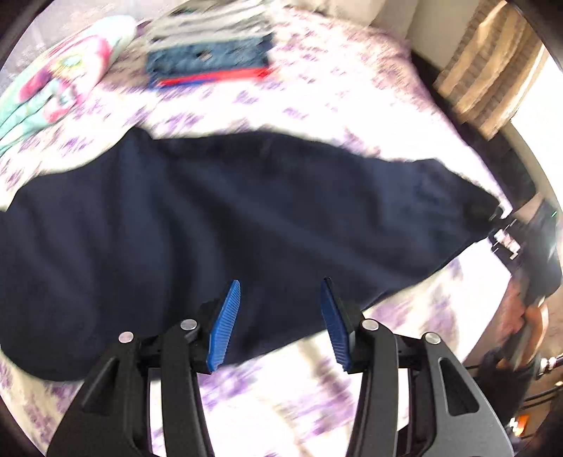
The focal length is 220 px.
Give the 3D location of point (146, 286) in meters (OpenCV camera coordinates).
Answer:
(-0.097, 0.040, 0.132)

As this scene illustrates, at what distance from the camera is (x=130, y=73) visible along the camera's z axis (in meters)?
0.276

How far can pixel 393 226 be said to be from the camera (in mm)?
199

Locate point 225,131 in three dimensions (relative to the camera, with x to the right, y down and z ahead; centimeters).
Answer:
(-6.5, -12.1, 23.7)

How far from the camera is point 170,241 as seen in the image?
14.8 centimetres

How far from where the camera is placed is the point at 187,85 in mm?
275

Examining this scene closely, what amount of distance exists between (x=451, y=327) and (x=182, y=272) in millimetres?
296

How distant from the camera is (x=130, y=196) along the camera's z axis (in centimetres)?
15.0

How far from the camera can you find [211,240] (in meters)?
0.157

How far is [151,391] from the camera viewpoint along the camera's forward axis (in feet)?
0.351

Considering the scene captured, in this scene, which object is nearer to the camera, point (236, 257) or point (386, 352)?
point (386, 352)

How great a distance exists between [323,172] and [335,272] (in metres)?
0.092

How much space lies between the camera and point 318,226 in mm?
179

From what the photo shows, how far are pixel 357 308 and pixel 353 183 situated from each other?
0.145 meters

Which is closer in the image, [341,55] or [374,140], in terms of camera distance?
[374,140]

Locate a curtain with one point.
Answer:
(489, 70)

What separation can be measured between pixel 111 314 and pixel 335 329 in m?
0.153

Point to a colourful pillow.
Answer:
(53, 84)

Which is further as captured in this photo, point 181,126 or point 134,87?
point 134,87
